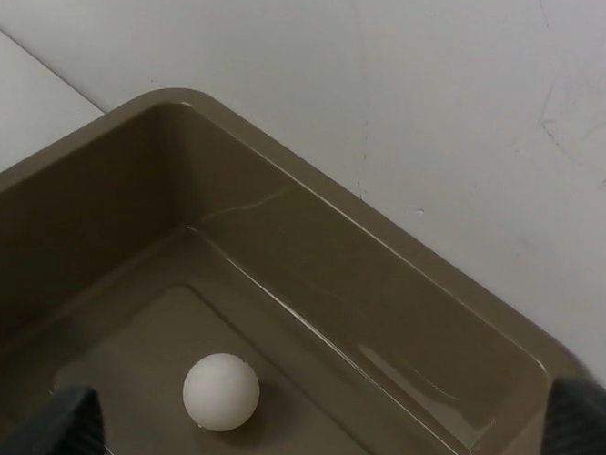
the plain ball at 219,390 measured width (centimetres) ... 3.9
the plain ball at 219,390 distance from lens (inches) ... 16.5
